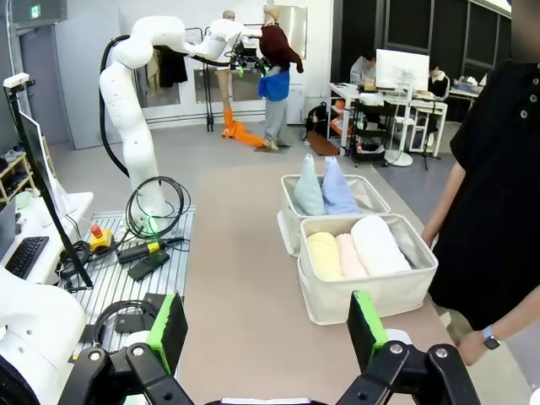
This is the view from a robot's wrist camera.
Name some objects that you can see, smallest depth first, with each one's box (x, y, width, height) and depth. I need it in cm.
white fabric storage basket: [298, 214, 140, 111], 59.3 cm
white rolled towel: [351, 215, 61, 62], 65.1 cm
pink rolled towel: [336, 234, 33, 45], 68.0 cm
yellow rolled towel: [307, 232, 36, 49], 72.1 cm
blue folded towel: [321, 157, 40, 58], 84.6 cm
black keyboard: [6, 236, 43, 43], 90.1 cm
white fabric storage basket: [278, 175, 113, 81], 93.8 cm
white computer monitor: [20, 111, 57, 116], 99.8 cm
mannequin: [259, 6, 45, 146], 281.5 cm
white computer monitor: [375, 50, 54, 41], 291.8 cm
mannequin: [217, 10, 45, 138], 376.7 cm

